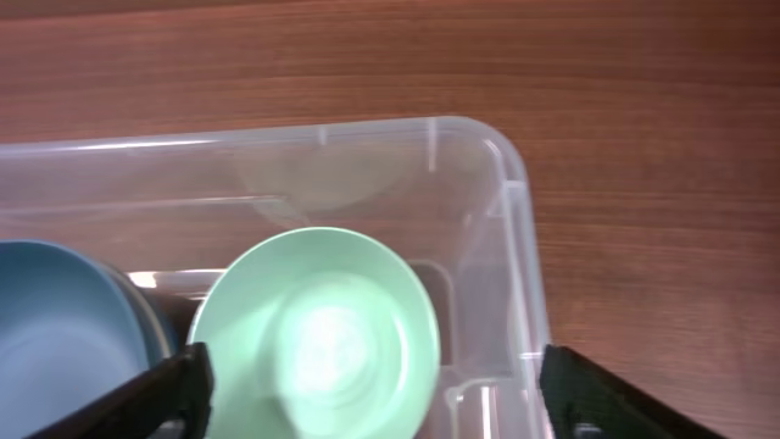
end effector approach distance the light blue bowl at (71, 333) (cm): 11
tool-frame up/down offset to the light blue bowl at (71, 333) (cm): down: 9
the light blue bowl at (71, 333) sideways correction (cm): left: 19
